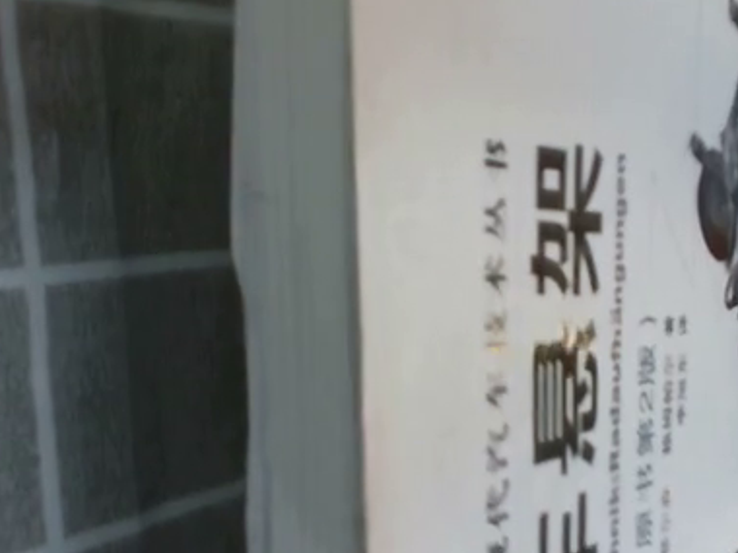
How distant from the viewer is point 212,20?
7.60 inches

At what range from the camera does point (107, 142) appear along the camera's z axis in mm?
176

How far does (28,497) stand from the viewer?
0.541 ft

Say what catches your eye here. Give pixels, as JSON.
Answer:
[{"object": "cover", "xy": [593, 270]}]

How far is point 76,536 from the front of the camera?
0.17m

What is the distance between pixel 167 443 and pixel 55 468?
2.0 cm

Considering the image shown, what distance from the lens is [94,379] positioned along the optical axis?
0.569 feet

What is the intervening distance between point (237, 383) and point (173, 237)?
27 millimetres

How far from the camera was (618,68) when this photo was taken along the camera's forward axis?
19.9 cm

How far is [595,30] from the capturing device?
0.19 metres

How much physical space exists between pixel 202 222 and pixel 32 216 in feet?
0.10

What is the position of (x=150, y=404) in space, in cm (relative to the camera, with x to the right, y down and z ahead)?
(-3.4, 2.0, 18.1)

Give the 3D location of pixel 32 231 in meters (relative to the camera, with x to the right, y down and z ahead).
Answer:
(-0.047, -0.006, 0.167)

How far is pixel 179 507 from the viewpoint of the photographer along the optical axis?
0.18 metres

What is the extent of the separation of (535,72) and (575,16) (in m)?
0.01
